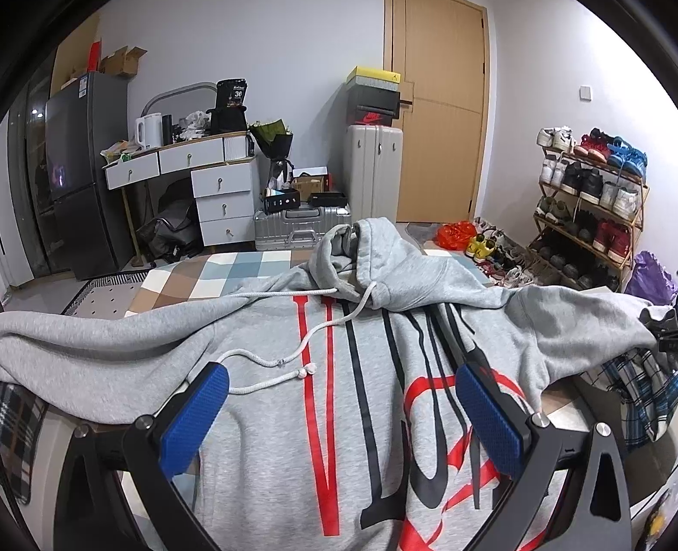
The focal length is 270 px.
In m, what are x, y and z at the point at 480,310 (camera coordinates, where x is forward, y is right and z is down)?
(0.366, 0.218, 0.052)

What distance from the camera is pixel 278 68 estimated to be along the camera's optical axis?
1.25m

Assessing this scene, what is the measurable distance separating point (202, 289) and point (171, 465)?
411 millimetres

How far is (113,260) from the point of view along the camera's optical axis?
1.25 meters

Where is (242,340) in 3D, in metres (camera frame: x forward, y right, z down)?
(0.309, -0.120, 0.079)

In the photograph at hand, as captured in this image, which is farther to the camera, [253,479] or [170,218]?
[170,218]

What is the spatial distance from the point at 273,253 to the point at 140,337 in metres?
0.35

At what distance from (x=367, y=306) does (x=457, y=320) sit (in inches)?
4.77

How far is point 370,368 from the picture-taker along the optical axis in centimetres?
28.6

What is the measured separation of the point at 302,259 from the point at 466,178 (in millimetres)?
1891

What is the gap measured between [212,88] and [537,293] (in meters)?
1.85

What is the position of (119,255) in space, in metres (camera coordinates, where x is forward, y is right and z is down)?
(1.304, -1.442, -0.157)

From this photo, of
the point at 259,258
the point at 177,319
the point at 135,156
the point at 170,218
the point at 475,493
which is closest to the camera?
the point at 475,493

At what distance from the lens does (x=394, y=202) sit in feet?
4.60

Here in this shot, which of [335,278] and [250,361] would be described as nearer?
[250,361]

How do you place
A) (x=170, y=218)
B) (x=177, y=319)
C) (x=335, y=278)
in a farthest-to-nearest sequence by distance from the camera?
(x=170, y=218) > (x=335, y=278) > (x=177, y=319)

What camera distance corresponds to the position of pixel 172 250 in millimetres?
1430

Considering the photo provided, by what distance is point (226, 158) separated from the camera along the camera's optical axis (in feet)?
3.95

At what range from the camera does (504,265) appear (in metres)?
1.31

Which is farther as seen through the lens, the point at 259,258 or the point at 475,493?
the point at 259,258

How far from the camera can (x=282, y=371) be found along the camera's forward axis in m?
0.28

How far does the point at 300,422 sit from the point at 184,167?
1.42 meters

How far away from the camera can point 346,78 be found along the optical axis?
134.3 cm
